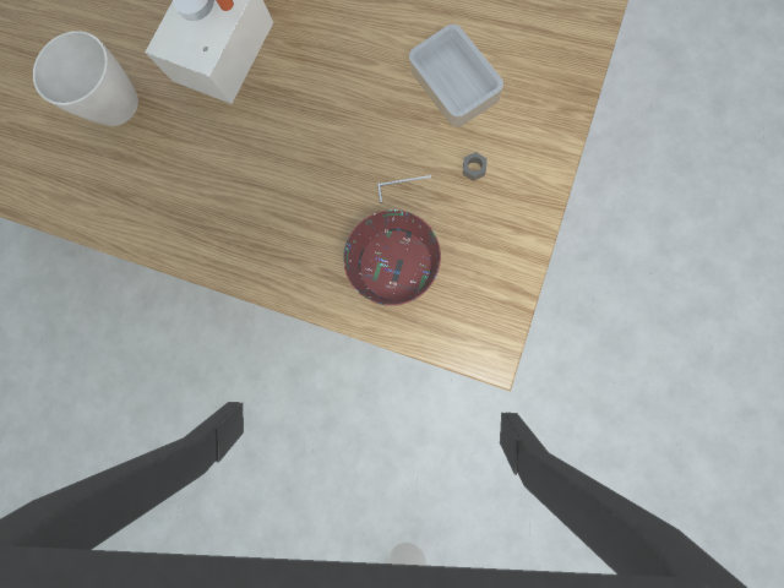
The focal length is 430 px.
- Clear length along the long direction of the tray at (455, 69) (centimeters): 9.3
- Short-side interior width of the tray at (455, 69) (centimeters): 5.9
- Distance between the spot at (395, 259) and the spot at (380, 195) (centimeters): 7.8
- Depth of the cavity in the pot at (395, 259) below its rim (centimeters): 4.0
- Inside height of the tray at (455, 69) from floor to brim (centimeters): 1.7
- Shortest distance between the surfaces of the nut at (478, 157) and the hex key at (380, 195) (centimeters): 3.6
